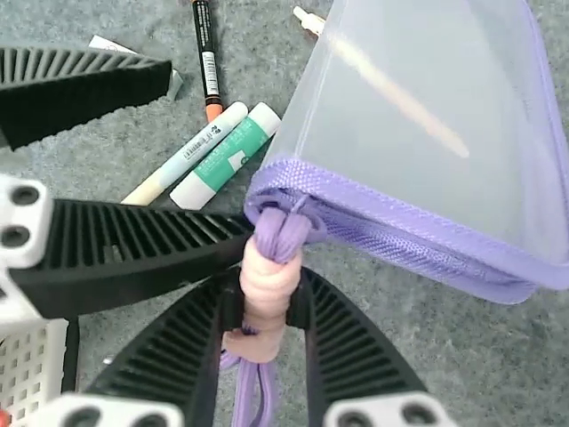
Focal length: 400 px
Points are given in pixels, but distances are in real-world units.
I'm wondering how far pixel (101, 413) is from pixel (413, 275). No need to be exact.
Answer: 8 inches
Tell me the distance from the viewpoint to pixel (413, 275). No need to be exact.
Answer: 10 inches
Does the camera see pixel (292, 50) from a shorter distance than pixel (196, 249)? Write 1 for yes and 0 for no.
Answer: 0
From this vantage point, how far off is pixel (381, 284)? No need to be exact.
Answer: 10 inches
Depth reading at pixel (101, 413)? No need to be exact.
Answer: 3 inches
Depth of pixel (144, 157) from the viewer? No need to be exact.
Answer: 10 inches
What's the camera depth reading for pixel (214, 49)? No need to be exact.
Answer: 11 inches
